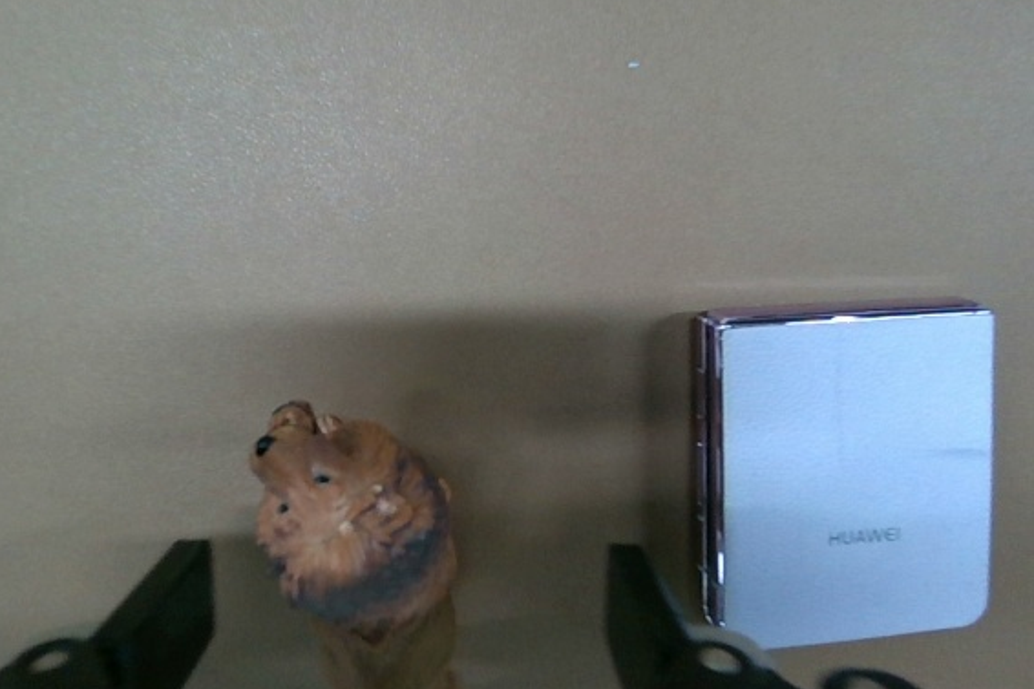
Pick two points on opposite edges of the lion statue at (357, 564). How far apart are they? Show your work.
Actual size ≈ 3.5 cm
Edge pixels: (275, 571), (457, 556)
Apparent size = √((457 − 275)² + (571 − 556)²) = 183 px
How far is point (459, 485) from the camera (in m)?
0.188
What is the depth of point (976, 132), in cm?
18.9
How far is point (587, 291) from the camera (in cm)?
18.6
